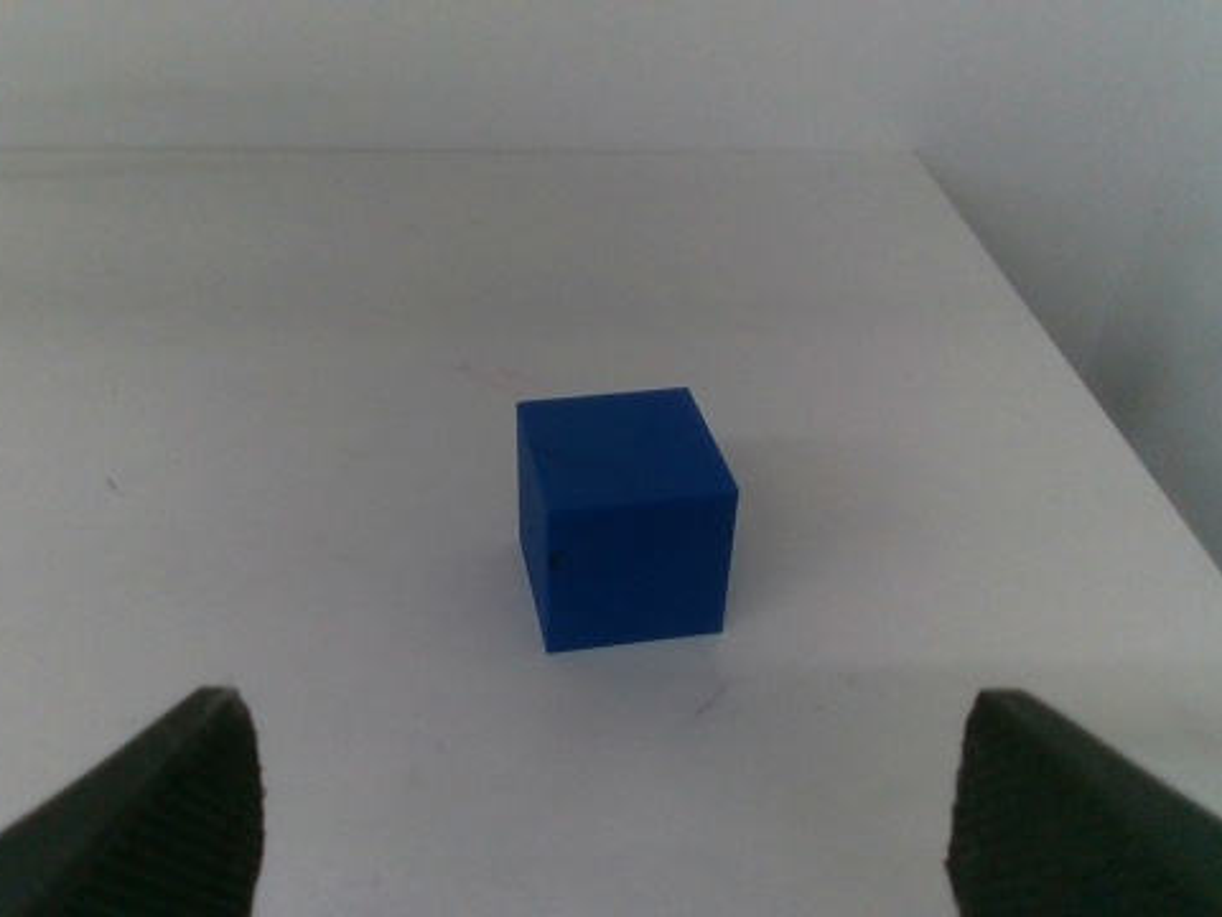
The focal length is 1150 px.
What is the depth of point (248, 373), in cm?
43.5
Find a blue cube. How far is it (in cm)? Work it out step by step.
Pixel: (630, 492)
Edges: (618, 396), (639, 639)
Apparent size = sqrt((639 - 618)^2 + (639 - 396)^2) = 244 px
Real size ≈ 6.7 cm
Depth = focal length * real size / apparent size = 1150 * 6.7 / 244 = 31.6 cm
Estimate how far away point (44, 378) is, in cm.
43.2
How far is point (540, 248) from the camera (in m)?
0.525
